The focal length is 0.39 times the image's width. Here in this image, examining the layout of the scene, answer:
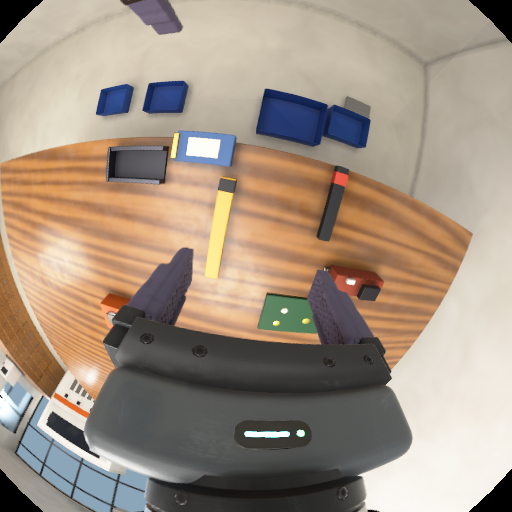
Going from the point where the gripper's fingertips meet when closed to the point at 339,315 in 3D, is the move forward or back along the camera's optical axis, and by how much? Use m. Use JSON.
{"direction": "back", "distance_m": 0.051}

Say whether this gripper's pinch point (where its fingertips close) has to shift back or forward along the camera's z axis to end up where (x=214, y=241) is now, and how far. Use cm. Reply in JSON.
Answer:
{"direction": "forward", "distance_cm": 25.1}

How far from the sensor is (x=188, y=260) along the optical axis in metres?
0.131

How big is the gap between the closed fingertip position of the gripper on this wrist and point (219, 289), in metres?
0.345

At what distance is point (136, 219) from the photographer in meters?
0.400

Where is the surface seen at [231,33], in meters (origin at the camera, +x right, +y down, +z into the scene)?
(-0.159, -1.440, 0.707)

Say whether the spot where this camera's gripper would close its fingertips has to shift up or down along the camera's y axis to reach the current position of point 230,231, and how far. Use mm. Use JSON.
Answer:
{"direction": "up", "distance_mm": 66}

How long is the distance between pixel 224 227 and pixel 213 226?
0.073 feet

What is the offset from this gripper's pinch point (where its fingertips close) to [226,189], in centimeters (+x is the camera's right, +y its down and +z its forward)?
(-5.3, -13.9, 20.5)

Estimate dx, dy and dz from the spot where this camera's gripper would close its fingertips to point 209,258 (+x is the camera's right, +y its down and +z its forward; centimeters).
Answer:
(-9.8, -0.9, 26.7)

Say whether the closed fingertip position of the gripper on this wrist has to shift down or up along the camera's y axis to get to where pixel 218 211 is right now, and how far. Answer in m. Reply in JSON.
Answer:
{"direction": "up", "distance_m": 0.101}

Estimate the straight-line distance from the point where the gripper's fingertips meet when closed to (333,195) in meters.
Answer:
0.297

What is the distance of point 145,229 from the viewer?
411 mm

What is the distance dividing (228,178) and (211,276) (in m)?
0.214

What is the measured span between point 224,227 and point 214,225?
20mm

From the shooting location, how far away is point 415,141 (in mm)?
994

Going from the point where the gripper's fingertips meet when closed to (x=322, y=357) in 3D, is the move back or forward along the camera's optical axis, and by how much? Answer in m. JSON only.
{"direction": "back", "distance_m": 0.092}

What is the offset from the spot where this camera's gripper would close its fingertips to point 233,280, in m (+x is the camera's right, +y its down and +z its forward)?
(-0.052, 0.043, 0.316)

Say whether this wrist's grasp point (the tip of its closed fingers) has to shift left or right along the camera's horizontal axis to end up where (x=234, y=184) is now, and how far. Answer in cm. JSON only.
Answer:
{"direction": "left", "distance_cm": 3.8}

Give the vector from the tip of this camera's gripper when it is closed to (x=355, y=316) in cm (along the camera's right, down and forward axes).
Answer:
(5.8, 1.9, -5.2)
